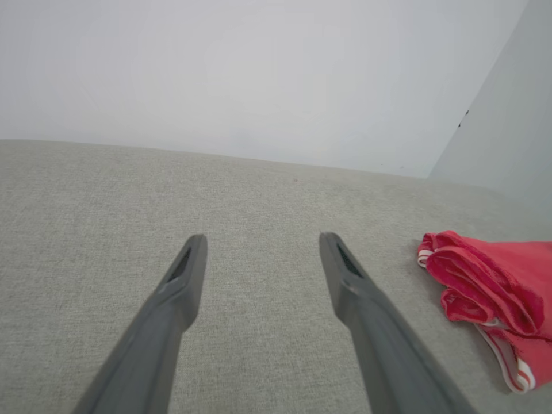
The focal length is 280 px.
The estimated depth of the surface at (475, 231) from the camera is 0.40 meters.
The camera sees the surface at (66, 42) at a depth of 0.44 meters.
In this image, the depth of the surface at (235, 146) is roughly 0.63 meters.
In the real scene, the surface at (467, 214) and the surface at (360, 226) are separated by 0.23 meters, point to point.
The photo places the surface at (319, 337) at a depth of 0.22 meters.
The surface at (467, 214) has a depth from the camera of 0.45 meters.
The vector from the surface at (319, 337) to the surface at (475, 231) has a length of 0.32 meters.
